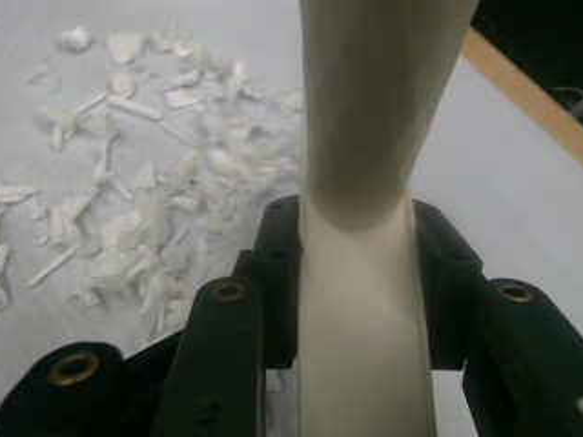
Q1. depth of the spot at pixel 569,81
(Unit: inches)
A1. 54.5 in from the camera.

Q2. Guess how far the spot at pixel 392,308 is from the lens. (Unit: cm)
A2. 8.1 cm or so.

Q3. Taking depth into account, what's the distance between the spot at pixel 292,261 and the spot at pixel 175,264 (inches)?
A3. The distance is about 4.8 in.

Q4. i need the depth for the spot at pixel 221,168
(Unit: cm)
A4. Estimated at 22.4 cm.

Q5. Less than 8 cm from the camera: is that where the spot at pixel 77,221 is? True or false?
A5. false

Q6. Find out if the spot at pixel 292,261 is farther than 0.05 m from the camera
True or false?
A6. true

